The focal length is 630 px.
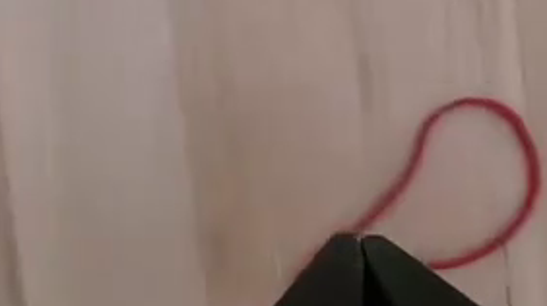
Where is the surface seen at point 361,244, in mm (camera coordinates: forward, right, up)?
(100, 14, -15)

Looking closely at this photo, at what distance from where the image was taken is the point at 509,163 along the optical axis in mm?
167

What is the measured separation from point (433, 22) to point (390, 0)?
1.3 cm

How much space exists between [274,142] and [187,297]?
1.78 inches

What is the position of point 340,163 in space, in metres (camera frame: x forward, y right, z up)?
(0.163, 0.018, -0.003)

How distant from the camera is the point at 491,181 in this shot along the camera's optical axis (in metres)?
0.167

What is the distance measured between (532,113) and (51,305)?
135mm

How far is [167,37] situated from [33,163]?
0.045m

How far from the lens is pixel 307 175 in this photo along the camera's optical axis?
16.3 cm

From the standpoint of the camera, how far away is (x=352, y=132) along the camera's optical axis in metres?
0.163

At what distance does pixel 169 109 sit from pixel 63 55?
29mm

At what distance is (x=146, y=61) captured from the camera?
0.159 meters

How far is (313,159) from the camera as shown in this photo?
163mm

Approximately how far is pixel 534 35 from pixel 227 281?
10.5 centimetres

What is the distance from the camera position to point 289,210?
0.162m

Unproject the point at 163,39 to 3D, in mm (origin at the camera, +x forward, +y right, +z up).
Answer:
(159, -27, 28)

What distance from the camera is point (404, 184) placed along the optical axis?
0.541 ft

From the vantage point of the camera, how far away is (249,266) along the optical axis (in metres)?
0.162
